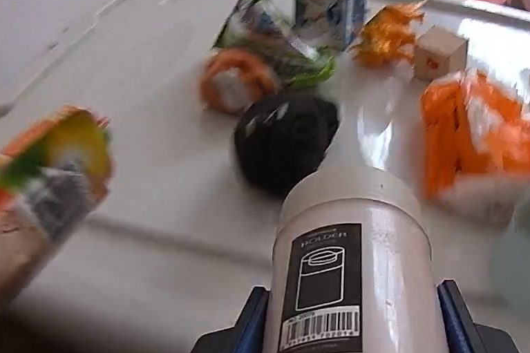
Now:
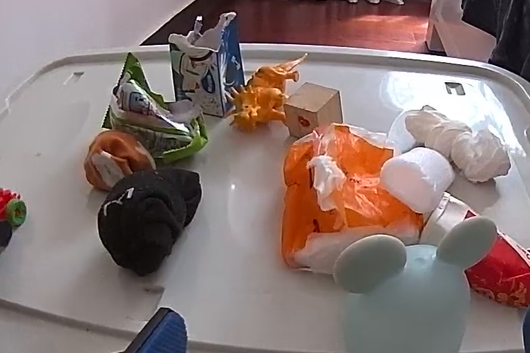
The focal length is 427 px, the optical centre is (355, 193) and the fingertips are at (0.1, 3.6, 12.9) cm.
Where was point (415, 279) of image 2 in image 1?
out of view
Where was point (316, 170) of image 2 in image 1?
[470, 112]
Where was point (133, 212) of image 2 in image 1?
[284, 133]
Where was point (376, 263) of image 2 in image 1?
out of view
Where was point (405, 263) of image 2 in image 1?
out of view
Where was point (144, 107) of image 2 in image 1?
[273, 30]
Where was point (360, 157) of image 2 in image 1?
[497, 106]
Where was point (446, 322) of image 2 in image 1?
out of view
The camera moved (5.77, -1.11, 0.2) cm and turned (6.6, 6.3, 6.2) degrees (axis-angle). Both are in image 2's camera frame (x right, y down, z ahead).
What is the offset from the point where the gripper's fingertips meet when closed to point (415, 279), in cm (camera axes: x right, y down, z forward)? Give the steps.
In image 1: out of view, so can't triangulate
Depth by eye ≈ 18.1 cm
Right of the camera = (x - centre x) × depth / focal length = (415 - 355) × 18.1 / 427 = 2.5 cm
Down from the camera = (y - centre y) × depth / focal length = (279 - 193) × 18.1 / 427 = 3.6 cm
Offset = (right, down, depth) - fingertips = (2.5, 3.6, 18.1) - (0.1, 3.6, 12.9) = (2.4, 0.0, 5.2) cm
Between the fingers? no
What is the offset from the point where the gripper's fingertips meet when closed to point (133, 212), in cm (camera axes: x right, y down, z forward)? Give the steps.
In image 1: (284, 133)
Lens distortion: too large to triangulate
Depth by eye ≈ 20.0 cm
Right of the camera ≈ -11.6 cm
Down from the camera ≈ 1.0 cm
Offset = (right, down, depth) - fingertips = (-11.6, 1.0, 20.0) - (0.1, 3.6, 12.9) = (-11.7, -2.6, 7.1) cm
Between the fingers? no
